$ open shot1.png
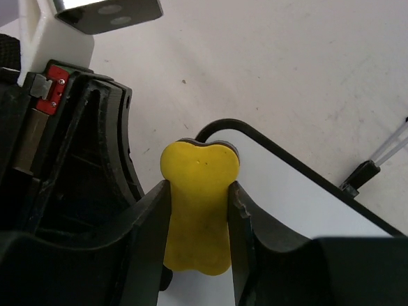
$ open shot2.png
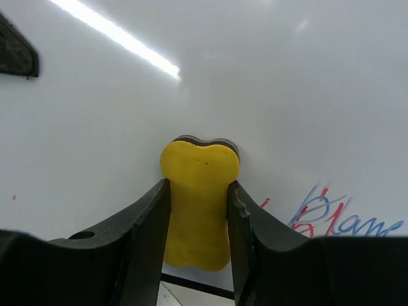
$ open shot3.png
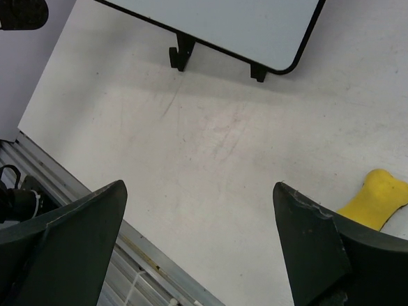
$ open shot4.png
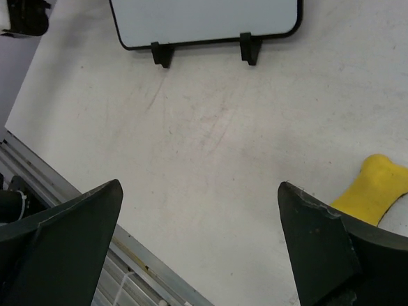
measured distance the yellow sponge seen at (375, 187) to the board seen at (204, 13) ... 274 mm
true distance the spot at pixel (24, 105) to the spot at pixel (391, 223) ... 777 mm
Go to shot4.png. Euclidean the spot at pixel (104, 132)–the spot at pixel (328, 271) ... 449 mm
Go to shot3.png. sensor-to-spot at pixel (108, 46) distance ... 592 mm
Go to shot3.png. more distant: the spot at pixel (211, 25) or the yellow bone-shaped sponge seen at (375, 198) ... The spot at pixel (211, 25)
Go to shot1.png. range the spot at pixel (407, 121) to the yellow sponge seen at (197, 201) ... 327 mm
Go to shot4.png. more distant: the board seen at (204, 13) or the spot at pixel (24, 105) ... The spot at pixel (24, 105)
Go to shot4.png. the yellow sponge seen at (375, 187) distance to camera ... 220 mm
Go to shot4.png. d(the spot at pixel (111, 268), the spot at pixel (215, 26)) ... 362 mm
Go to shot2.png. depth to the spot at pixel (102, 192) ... 157 mm
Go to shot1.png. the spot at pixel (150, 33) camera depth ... 408 mm
